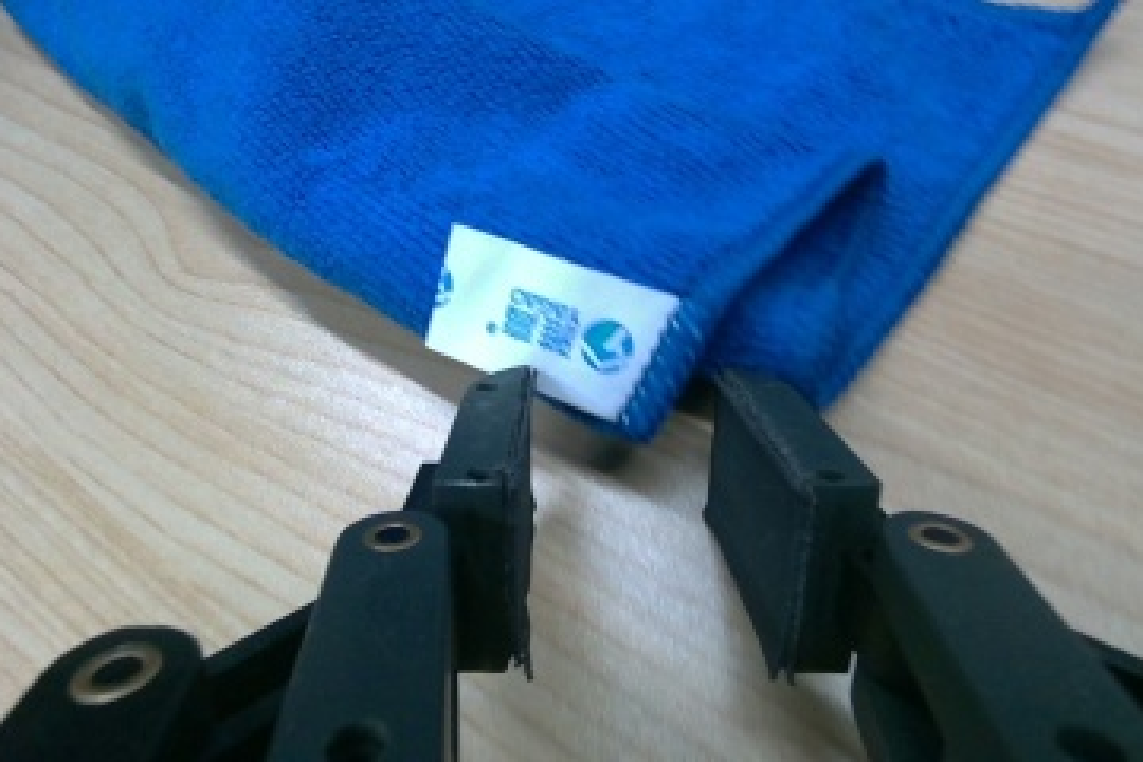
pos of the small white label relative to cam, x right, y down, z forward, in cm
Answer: (-0.4, -1.0, 9.9)
